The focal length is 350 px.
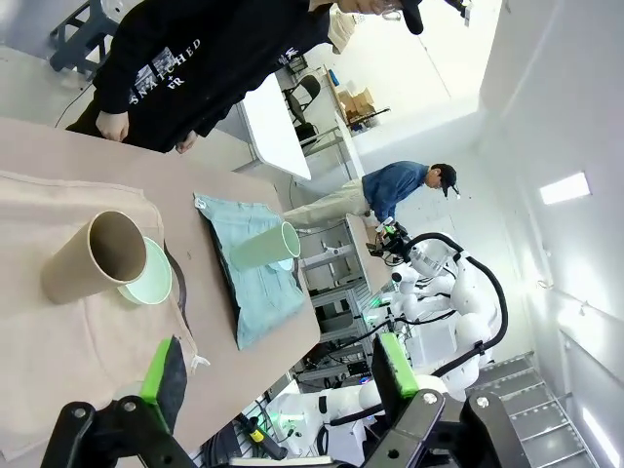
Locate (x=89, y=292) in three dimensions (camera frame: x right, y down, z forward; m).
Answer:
(-0.260, 0.062, 0.370)

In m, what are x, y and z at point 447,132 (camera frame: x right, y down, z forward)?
(1.738, -1.339, 3.953)

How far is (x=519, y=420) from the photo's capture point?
136.18 inches

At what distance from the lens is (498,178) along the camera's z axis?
4313mm

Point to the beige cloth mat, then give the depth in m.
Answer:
[58,362], 0.369 m

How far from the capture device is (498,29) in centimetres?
222.3

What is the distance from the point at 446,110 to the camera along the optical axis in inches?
146.03

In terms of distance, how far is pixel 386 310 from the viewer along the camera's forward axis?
2.587m

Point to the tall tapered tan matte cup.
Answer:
[94,258]

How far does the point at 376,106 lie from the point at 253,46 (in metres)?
4.208

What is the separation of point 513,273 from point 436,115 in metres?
2.672

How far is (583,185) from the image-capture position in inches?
78.24

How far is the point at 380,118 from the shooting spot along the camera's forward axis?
4303 mm

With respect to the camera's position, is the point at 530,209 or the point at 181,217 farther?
the point at 530,209

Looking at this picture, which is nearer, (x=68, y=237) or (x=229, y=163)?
(x=68, y=237)

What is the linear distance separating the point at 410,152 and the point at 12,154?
14.227 feet

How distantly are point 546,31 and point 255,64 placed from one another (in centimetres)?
204.7

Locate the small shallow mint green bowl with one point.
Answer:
(147, 277)

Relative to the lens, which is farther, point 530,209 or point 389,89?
point 389,89

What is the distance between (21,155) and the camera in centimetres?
40.1
